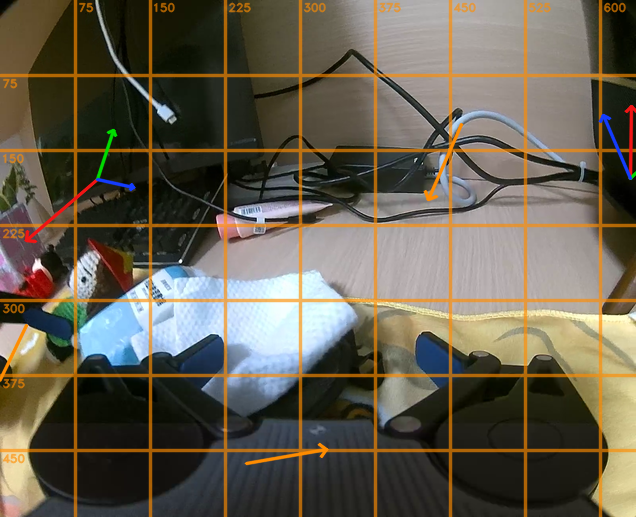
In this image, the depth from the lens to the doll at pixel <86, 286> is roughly 20.3 cm.
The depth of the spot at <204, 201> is 28.5 cm.
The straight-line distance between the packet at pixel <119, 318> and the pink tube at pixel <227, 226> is 15.8 cm.
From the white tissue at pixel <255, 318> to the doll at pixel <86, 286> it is 18.5 cm.
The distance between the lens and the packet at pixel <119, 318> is 15.7 cm.
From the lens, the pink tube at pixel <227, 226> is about 29.2 cm away.
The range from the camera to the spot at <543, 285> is 16.5 cm.
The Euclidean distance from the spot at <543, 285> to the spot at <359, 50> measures 31.0 cm.
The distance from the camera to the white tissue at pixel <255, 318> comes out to 14.3 cm.
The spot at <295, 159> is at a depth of 38.8 cm.
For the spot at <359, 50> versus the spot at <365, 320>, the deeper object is the spot at <359, 50>.
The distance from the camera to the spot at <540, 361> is 7.3 cm.
